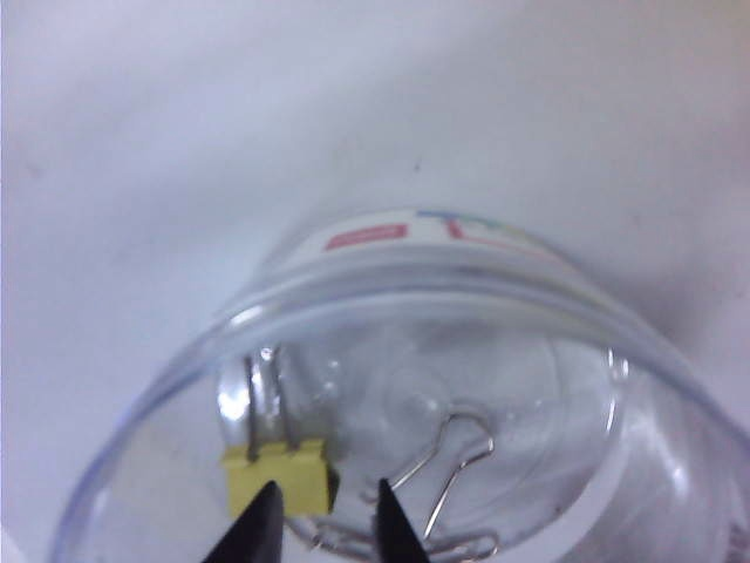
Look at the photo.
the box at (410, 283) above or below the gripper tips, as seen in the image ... above
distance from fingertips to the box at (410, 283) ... 4.6 cm
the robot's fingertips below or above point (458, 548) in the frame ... above
